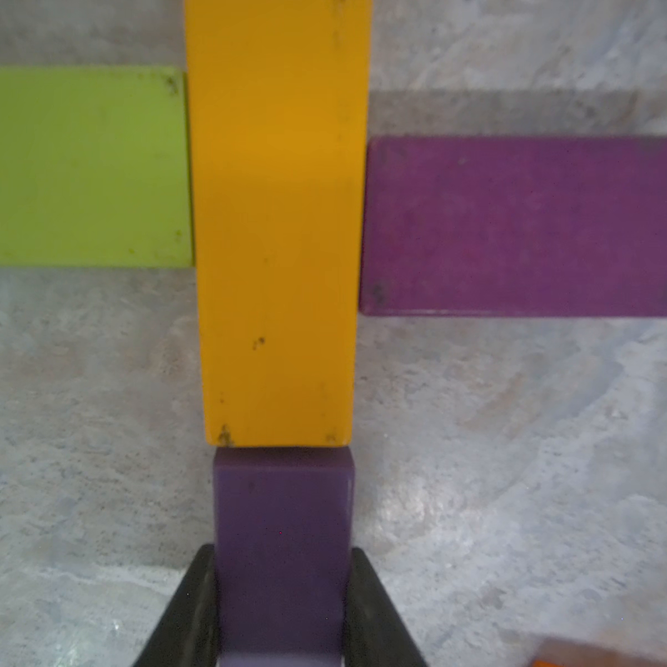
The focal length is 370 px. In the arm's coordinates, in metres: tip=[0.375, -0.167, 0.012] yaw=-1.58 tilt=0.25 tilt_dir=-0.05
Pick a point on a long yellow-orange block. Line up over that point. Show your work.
Long yellow-orange block: at (276, 231)
Going straight down, the gripper lands at: (287, 562)
Error right in the image ≈ -0.002 m
Error up in the image ≈ 0.074 m
Image right, in the arm's axes = (cos(yaw), sin(yaw)) = (cos(-1.58), sin(-1.58)) = (-0.009, -1.000)
Image up, in the arm's axes = (-sin(yaw), cos(yaw)) = (1.000, -0.009)
Move = error right × image right + error up × image up = -0.002 × (-0.009, -1.000) + 0.074 × (1.000, -0.009) = (0.074, 0.001) m
New position = tip + move = (0.375, -0.167) + (0.074, 0.001) = (0.449, -0.166) m
Distance to move = √(0.074² + 0.001²) = 0.074 m
Lined up before moving (within 0.02 m)? 0.074 ≥ 0.02, so no
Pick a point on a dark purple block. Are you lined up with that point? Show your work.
Dark purple block: at (282, 508)
Going straight down, the gripper lands at: (287, 562)
Error right in the image ≈ -0.001 m
Error up in the image ≈ 0.025 m
Image right, in the arm's axes = (cos(yaw), sin(yaw)) = (cos(-1.58), sin(-1.58)) = (-0.009, -1.000)
Image up, in the arm's axes = (-sin(yaw), cos(yaw)) = (1.000, -0.009)
Move = error right × image right + error up × image up = -0.001 × (-0.009, -1.000) + 0.025 × (1.000, -0.009) = (0.025, 0.001) m
New position = tip + move = (0.375, -0.167) + (0.025, 0.001) = (0.400, -0.166) m
Distance to move = √(0.025² + 0.001²) = 0.025 m
Lined up (within 0.02 m)? 0.025 ≥ 0.02, so no
